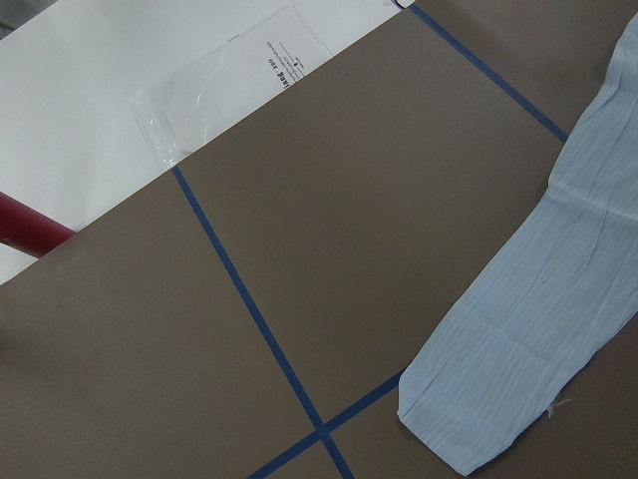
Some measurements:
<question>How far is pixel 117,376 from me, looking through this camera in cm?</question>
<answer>54.3 centimetres</answer>
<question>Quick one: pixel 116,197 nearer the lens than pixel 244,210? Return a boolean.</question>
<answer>false</answer>
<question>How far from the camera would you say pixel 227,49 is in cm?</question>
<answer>84.3 centimetres</answer>
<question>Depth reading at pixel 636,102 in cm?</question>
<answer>51.7 centimetres</answer>
